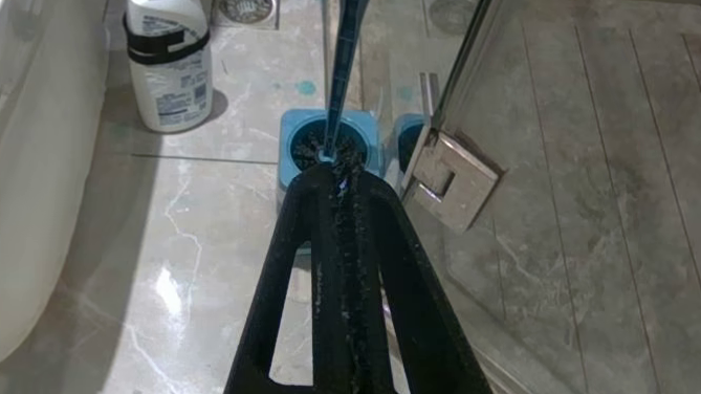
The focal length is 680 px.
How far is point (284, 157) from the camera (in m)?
0.649
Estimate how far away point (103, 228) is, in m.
0.791
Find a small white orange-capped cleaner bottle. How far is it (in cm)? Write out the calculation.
Pixel: (165, 46)
Opposite edges: (126, 40), (209, 30)
Span in pixels = sqrt((209 - 126)**2 + (40 - 30)**2) = 84 px
Actual span ~ 9.0 cm
Depth = focal length * actual span / span in pixels = 680 * 9.0 / 84 = 72.9 cm
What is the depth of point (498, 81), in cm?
41.8
